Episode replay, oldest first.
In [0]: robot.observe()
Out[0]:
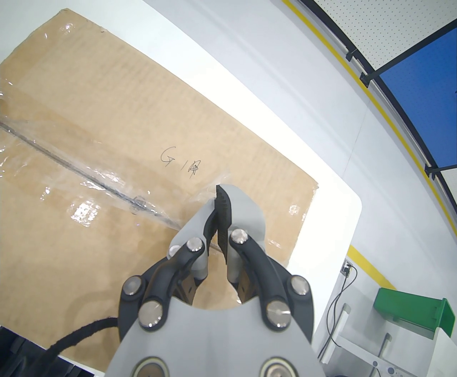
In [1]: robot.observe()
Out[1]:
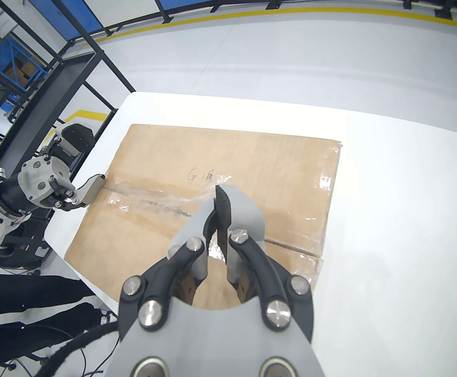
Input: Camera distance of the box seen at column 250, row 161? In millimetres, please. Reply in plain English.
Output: Around 198 mm.
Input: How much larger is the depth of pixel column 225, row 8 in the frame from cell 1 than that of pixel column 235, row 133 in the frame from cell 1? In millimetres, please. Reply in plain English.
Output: I'd say 1688 mm.
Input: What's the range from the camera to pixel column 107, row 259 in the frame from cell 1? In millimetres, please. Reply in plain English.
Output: I'd estimate 211 mm.
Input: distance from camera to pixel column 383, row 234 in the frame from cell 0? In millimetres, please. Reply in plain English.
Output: Its depth is about 1489 mm.
